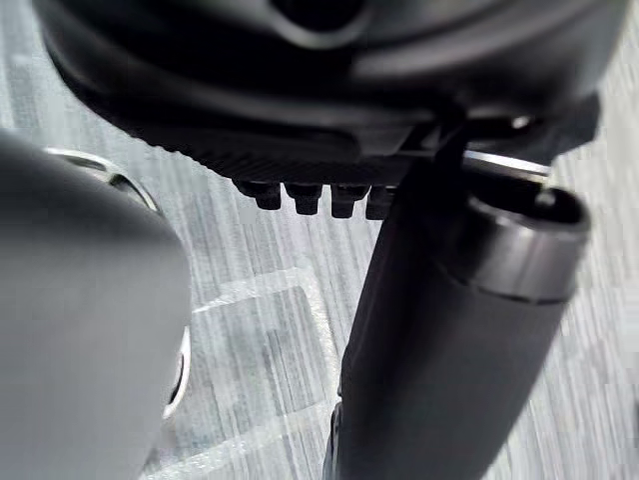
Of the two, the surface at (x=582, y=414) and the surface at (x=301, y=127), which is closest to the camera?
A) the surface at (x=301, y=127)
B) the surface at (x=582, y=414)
A)
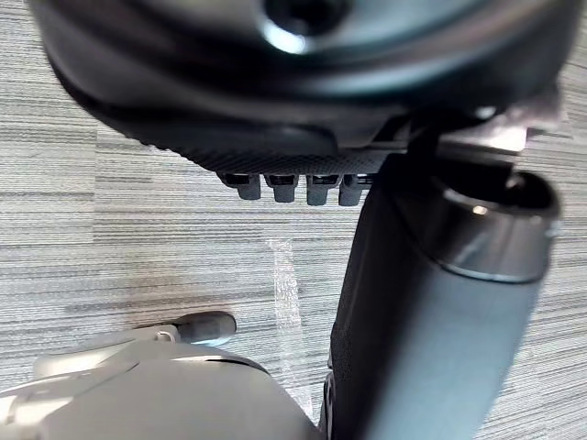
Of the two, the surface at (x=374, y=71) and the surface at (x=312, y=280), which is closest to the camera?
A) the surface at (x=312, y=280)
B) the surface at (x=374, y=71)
B)
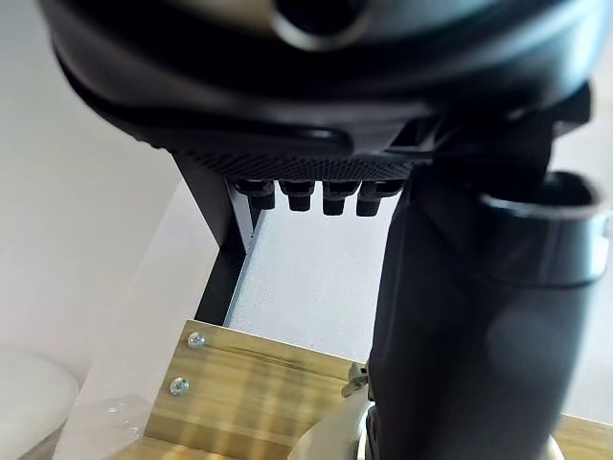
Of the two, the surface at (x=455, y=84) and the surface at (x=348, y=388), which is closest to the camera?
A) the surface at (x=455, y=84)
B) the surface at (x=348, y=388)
A)
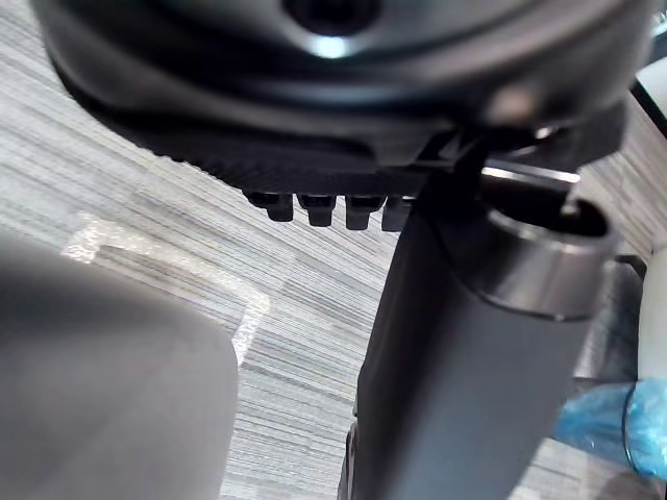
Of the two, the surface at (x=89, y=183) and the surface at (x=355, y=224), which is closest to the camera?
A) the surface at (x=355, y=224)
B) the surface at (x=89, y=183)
A)
